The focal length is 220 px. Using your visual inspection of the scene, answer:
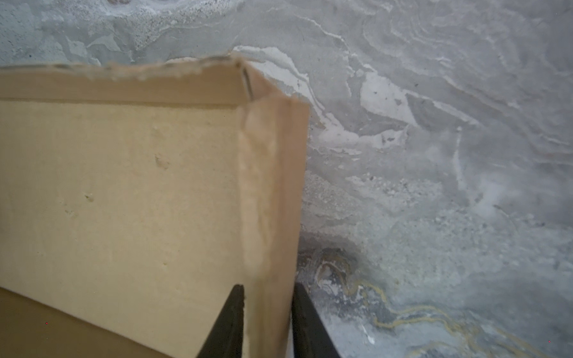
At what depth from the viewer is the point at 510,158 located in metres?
0.12

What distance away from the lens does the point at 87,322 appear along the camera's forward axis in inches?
6.05

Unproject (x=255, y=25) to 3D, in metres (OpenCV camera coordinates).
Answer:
(-0.022, -0.099, 0.143)

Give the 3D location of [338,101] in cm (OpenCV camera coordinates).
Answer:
(3.0, -4.4, 13.2)

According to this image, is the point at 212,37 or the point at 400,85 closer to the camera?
the point at 400,85

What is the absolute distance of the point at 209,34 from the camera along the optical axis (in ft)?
0.49

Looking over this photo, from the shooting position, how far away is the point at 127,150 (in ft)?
0.40

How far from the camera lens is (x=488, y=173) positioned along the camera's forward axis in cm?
11.9

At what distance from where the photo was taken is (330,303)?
0.421ft

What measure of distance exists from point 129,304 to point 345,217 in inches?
6.19

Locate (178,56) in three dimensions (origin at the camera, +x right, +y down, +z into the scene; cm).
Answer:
(-8.2, -8.7, 15.3)

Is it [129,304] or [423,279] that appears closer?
[423,279]

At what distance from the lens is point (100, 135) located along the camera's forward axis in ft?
0.41

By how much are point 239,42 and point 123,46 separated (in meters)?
0.10

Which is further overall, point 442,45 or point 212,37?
point 212,37

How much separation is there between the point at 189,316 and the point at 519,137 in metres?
0.20

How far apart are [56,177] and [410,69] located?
23.8cm

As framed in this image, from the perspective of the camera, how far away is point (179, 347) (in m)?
0.14

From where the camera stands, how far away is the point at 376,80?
129 millimetres

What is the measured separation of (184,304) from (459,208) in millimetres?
167
